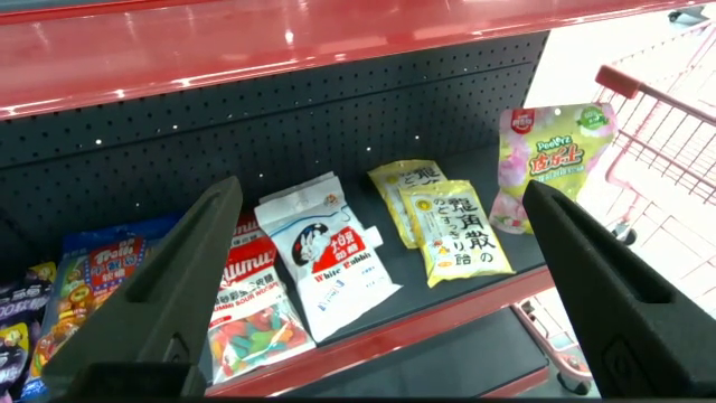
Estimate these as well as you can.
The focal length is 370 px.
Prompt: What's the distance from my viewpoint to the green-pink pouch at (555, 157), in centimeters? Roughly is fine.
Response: ~53 centimeters

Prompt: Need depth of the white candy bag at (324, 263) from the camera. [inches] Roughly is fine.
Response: ~20 inches

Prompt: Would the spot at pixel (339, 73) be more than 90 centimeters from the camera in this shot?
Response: no

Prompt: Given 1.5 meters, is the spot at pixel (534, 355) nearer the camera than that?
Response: yes

